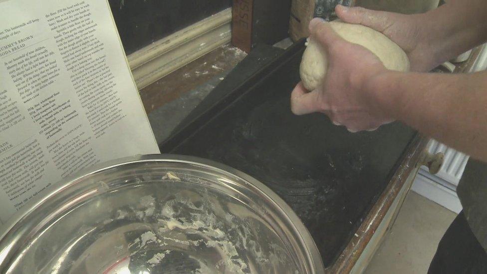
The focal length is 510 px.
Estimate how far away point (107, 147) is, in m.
0.659
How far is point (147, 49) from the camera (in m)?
0.916
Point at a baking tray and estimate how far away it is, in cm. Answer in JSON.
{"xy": [296, 150], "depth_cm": 80.0}
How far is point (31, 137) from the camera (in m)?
0.589
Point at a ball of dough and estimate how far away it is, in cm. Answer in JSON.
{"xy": [356, 37], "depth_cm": 74.1}
